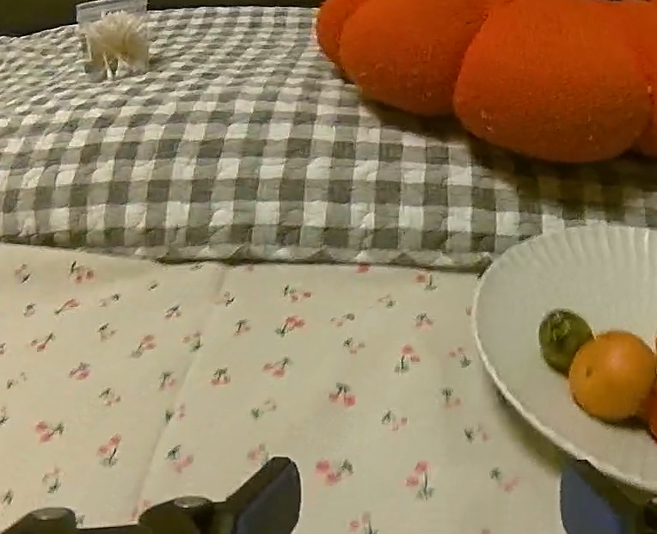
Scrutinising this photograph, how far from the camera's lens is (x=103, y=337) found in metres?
0.37

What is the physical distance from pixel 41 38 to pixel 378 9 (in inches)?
24.40

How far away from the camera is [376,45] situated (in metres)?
0.42

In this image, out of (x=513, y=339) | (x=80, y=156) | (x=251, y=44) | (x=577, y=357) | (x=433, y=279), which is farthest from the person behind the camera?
(x=251, y=44)

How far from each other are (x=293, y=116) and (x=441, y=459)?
27.2cm

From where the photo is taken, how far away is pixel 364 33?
42.5cm

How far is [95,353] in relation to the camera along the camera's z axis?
1.164ft

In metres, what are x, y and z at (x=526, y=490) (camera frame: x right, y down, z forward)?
(0.086, 0.099, 0.261)

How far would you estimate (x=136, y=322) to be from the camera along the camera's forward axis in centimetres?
37.8

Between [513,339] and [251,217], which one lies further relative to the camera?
[251,217]

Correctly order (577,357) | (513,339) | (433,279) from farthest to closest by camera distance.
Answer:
(433,279)
(513,339)
(577,357)

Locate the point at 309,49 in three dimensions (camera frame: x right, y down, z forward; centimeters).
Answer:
(-2.5, -22.6, 64.3)

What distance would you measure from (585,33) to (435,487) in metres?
0.30

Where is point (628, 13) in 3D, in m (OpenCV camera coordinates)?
(0.207, -0.188, 0.399)

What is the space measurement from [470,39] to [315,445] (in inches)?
10.53

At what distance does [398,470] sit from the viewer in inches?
11.00

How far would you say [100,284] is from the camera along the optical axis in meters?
0.41

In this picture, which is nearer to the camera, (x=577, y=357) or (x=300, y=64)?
(x=577, y=357)

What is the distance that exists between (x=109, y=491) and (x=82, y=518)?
0.77 inches

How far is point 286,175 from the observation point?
42.0 cm

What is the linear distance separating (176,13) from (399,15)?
478 millimetres

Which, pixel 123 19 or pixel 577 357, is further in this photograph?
pixel 123 19

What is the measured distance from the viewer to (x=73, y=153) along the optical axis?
17.30 inches
